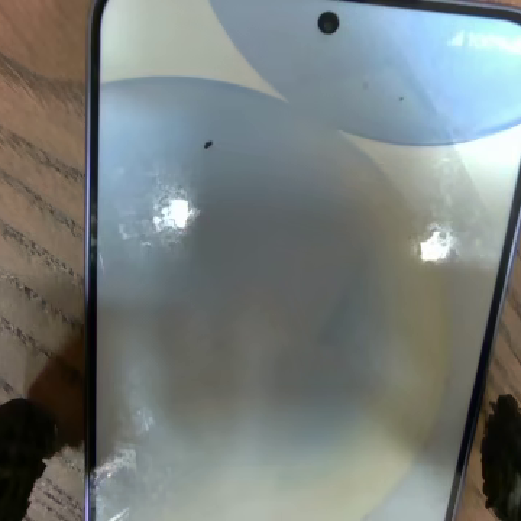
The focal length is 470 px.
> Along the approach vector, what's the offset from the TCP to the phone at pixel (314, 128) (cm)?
1.4
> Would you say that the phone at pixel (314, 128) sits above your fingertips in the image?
yes
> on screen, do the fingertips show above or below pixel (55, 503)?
above
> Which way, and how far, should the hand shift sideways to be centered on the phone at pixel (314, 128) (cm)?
right by 0.9
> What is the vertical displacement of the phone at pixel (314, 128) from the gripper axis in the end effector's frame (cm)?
up by 5.7
